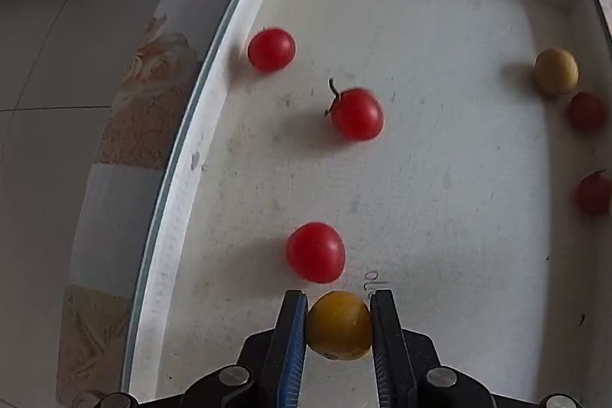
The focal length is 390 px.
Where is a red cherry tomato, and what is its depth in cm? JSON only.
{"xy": [316, 253], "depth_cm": 14.4}
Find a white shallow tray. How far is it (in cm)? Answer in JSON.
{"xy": [457, 210], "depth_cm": 17.3}
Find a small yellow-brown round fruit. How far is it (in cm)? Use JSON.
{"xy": [337, 327], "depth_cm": 11.1}
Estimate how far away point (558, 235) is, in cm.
17.4
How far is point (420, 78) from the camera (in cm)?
19.2
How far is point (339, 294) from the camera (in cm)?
12.0
